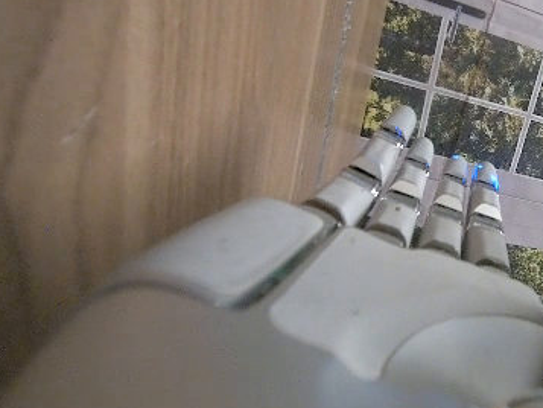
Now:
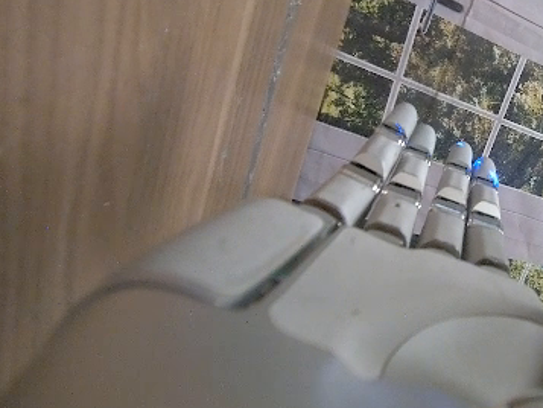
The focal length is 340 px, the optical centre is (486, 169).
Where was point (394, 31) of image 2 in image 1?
[424, 44]
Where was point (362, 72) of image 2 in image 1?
[398, 86]
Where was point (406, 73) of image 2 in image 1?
[438, 82]
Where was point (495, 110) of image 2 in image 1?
[523, 107]
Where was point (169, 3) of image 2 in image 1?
[272, 37]
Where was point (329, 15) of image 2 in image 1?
[367, 38]
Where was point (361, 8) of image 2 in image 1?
[392, 27]
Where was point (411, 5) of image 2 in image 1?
[437, 18]
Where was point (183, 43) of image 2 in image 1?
[279, 69]
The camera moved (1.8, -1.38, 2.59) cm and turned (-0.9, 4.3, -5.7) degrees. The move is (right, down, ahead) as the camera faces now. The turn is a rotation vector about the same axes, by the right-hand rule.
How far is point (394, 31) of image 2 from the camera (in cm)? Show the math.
In image 1: (424, 44)
Lens distortion: small, but non-square pixels can throw off triangulation
Depth by eye ≈ 55.7 cm
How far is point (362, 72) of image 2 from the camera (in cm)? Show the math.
In image 1: (398, 86)
Lens distortion: small, but non-square pixels can throw off triangulation
Depth by eye ≈ 57.0 cm
